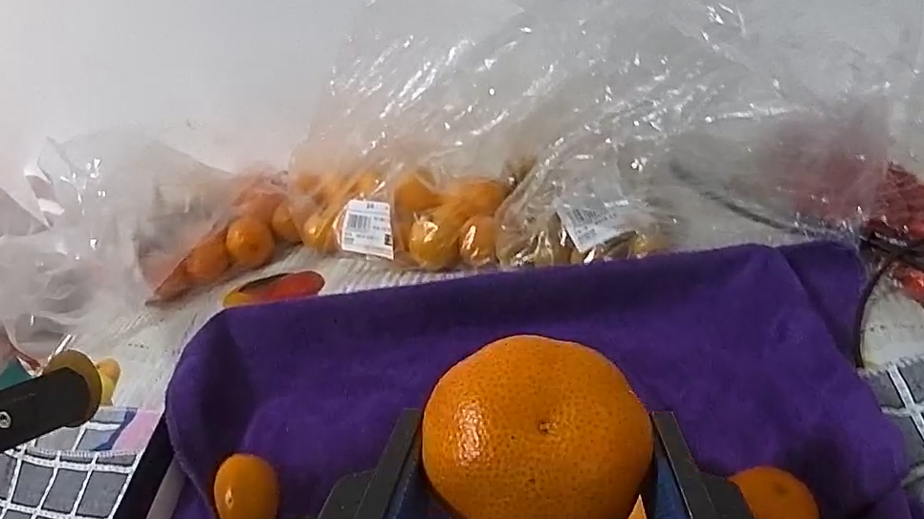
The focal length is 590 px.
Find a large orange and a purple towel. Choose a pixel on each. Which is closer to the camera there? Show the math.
Large orange: pixel (534, 438), depth ≈ 9.7 cm
Purple towel: pixel (725, 339), depth ≈ 28.4 cm
Compare the depths: 9.7 < 28.4
Closer: large orange
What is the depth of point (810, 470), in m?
0.210
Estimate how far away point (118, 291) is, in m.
0.383
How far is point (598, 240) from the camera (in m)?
0.344
